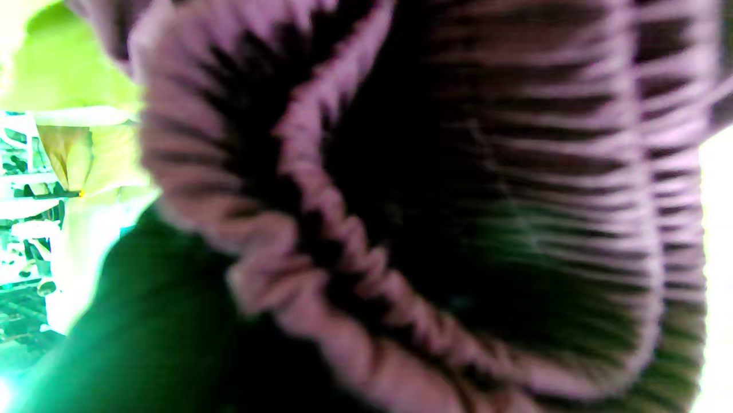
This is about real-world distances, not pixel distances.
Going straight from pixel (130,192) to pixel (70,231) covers twenty-five centimetres.
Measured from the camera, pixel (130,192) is eighty-four centimetres away.
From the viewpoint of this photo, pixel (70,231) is eighty-nine centimetres away.
